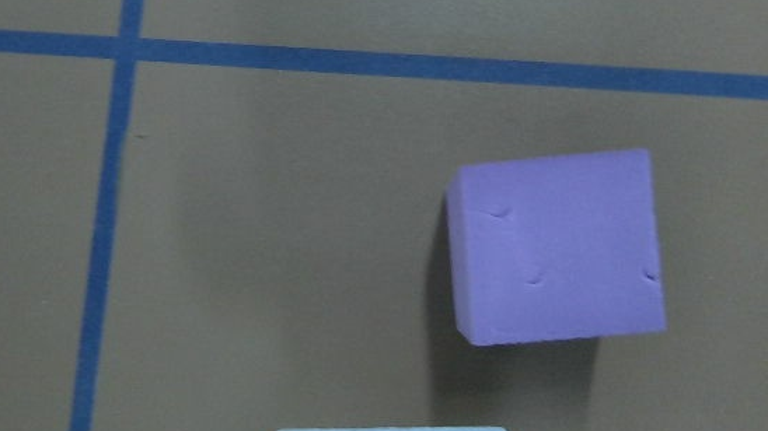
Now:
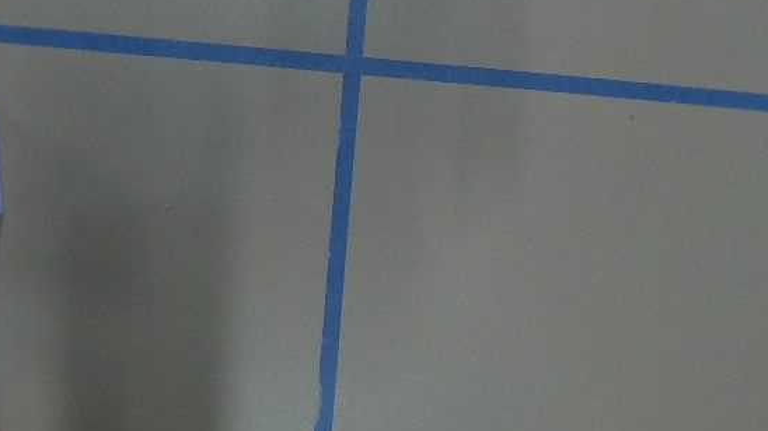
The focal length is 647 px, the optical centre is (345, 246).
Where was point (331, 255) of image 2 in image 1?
out of view
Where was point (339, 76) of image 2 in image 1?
out of view
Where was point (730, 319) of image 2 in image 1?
out of view
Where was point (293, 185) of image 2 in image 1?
out of view
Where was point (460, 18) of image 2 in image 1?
out of view
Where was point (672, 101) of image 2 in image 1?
out of view
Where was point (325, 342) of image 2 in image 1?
out of view
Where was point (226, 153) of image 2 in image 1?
out of view
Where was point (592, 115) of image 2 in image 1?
out of view
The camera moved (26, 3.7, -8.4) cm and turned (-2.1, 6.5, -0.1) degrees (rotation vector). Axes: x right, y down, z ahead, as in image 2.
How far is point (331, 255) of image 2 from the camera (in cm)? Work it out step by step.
Same point in image 1: out of view, so can't triangulate
Estimated depth: about 36.9 cm
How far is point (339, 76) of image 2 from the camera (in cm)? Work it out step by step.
Same point in image 1: out of view, so can't triangulate
Estimated depth: about 36.8 cm
